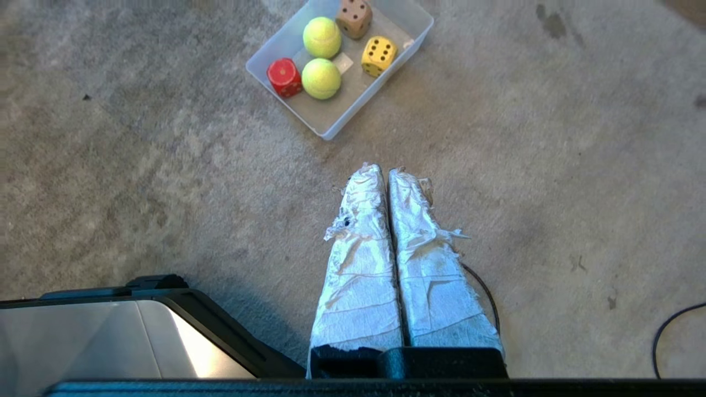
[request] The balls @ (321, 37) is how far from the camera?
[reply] 23.2 in
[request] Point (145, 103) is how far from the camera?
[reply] 25.7 in
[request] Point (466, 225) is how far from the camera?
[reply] 24.0 in
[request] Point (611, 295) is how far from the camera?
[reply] 23.6 in
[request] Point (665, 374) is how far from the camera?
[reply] 23.2 in
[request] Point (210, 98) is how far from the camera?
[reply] 25.5 in
